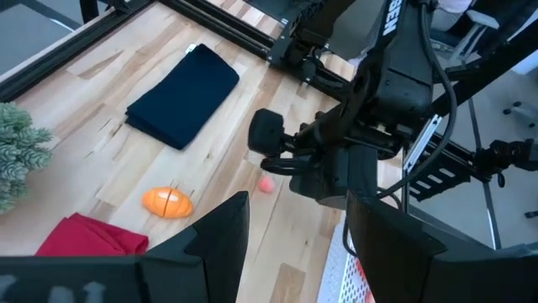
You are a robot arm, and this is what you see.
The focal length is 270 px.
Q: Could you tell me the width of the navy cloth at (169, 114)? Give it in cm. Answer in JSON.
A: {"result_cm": 12.0}
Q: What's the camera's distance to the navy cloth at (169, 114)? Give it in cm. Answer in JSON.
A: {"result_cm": 49.6}
